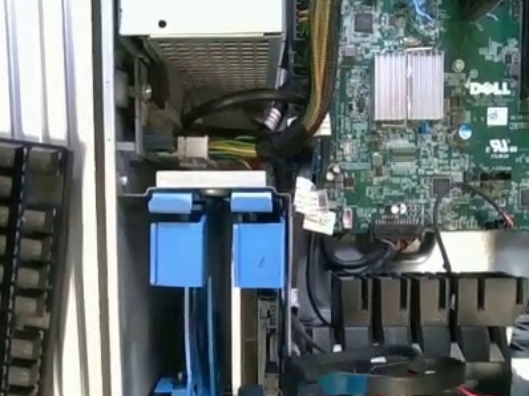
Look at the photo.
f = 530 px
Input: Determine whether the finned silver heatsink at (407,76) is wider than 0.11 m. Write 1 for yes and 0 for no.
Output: 0
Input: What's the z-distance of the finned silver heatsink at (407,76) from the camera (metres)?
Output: 0.33 m
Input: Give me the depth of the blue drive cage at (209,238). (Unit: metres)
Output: 0.23 m
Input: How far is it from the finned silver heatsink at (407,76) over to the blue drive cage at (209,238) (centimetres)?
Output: 19 cm
